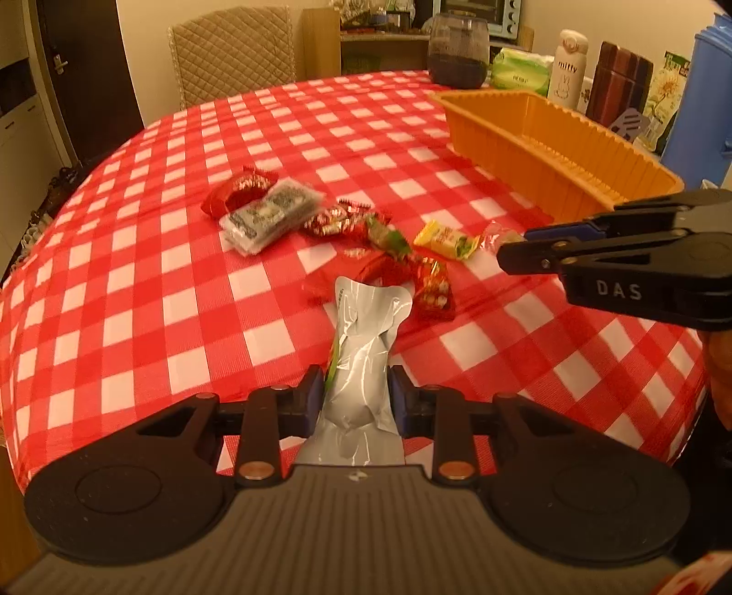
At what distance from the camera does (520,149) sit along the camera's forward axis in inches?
10.41

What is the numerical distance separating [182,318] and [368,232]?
0.474 feet

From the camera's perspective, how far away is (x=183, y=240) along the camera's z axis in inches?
10.52

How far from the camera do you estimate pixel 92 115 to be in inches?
75.99

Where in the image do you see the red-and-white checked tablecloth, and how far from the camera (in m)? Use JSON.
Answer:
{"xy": [137, 275], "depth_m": 0.242}

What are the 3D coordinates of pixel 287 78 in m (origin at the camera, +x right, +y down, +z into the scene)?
(-0.246, -0.750, 1.033)

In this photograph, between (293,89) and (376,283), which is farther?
(293,89)

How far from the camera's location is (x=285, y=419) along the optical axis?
0.311 ft

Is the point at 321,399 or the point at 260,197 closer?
the point at 321,399

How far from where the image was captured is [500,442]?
78 mm

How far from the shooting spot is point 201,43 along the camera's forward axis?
81.9 cm

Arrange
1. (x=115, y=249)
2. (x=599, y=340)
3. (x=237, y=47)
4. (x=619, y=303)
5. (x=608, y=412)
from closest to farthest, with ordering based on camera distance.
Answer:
(x=619, y=303) → (x=608, y=412) → (x=599, y=340) → (x=115, y=249) → (x=237, y=47)

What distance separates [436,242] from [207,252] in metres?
0.18

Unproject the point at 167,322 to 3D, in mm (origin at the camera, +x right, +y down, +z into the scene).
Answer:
(-132, 23, 211)

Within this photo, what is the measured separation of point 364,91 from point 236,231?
431 mm

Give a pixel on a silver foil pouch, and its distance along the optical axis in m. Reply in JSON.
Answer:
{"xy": [364, 348], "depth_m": 0.151}

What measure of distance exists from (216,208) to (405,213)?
0.16m

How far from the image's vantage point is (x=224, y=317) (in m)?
0.21

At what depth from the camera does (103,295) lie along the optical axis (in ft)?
0.74
